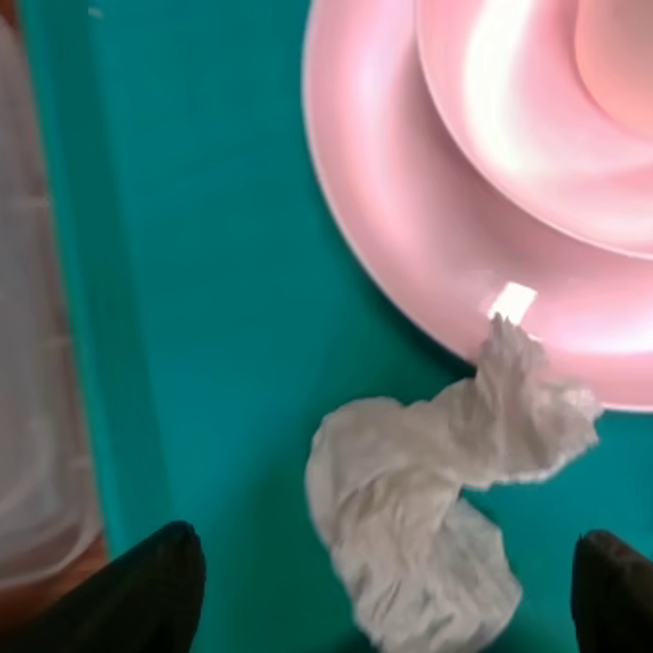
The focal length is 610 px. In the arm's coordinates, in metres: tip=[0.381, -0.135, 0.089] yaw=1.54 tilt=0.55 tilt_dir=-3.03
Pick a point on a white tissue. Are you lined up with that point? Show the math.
White tissue: at (503, 428)
Where the gripper would land: (405, 491)
Offset right in the picture ≈ 0.023 m
Offset up in the picture ≈ 0.017 m
Picture right, in the arm's axes = (cos(yaw), sin(yaw)) = (cos(1.54), sin(1.54)) = (0.031, 1.000)
Picture up, in the arm's axes = (-sin(yaw), cos(yaw)) = (-1.000, 0.031)
Move = offset right × picture right + offset up × picture up = 0.023 × (0.031, 1.000) + 0.017 × (-1.000, 0.031) = (-0.016, 0.024) m
Target = tip + move = (0.381, -0.135) + (-0.016, 0.024) = (0.365, -0.111) m
Distance to move = √((-0.016)² + 0.024²) = 0.029 m
Lined up (within 0.02 m)? 0.029 ≥ 0.02, so no
